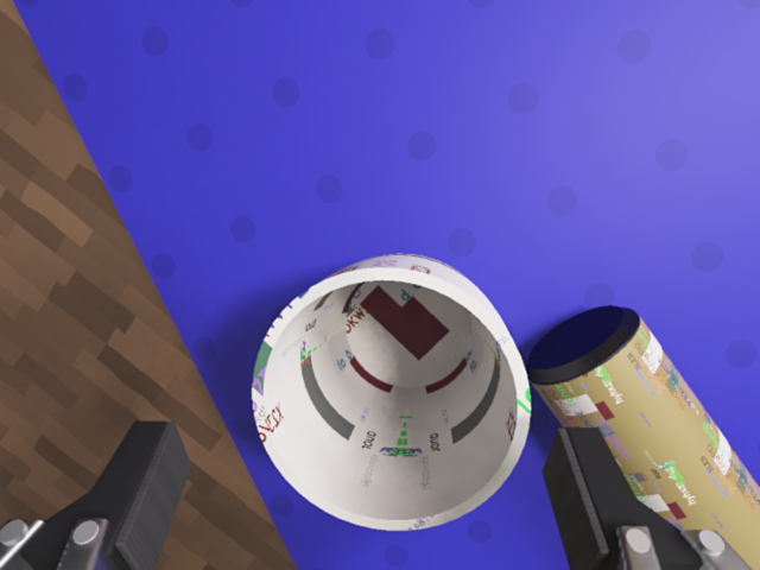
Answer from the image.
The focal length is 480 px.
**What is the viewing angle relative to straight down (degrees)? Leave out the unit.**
13

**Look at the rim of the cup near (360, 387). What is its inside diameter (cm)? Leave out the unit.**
8.0

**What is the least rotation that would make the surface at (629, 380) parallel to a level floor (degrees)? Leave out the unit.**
14

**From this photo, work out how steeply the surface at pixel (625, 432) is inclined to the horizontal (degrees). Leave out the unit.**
14

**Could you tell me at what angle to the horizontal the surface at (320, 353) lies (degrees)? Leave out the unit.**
82

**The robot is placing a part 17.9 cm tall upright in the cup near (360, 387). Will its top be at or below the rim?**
no

